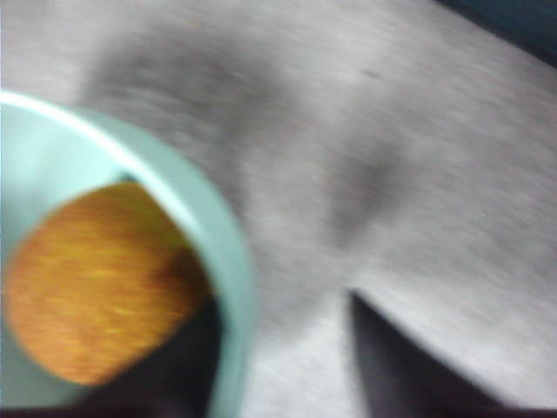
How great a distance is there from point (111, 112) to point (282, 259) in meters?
0.082

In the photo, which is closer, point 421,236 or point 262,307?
point 421,236

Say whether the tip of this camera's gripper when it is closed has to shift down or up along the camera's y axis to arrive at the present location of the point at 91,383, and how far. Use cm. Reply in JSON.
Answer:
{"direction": "down", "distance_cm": 2.1}

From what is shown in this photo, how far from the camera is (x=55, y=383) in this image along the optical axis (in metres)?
0.140

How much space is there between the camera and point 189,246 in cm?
10.9

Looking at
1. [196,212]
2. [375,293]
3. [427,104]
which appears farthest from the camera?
[375,293]

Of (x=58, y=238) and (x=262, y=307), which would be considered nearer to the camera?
(x=58, y=238)

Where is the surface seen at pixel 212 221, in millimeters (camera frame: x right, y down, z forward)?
(-18, 4, 100)

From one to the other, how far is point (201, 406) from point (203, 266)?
0.113 ft

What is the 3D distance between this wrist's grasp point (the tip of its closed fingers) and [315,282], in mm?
22

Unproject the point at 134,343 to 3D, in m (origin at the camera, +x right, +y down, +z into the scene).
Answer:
(-0.042, 0.037, 0.109)

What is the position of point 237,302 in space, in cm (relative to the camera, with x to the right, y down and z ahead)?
(-1.2, 2.4, 9.9)

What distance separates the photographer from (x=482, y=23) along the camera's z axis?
0.353 feet

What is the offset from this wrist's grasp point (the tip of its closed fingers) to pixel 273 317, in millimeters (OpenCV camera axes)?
(-6, 13, 28)

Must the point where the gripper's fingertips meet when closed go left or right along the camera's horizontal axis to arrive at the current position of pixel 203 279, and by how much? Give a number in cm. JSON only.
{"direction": "left", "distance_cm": 2.4}

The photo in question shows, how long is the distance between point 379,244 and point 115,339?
0.281 feet

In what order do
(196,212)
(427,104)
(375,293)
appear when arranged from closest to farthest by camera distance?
(196,212) < (427,104) < (375,293)

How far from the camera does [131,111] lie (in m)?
0.142

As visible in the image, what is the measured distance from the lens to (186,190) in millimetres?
96

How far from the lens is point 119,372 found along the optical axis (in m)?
0.077

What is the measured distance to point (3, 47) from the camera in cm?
14.7

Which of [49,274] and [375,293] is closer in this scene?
[49,274]

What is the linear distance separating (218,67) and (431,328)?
0.115 m

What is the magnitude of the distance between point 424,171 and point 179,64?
8.8 cm

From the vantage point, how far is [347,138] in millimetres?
127

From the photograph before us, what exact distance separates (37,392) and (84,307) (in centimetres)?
6.1

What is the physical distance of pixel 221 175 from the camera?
0.141 meters
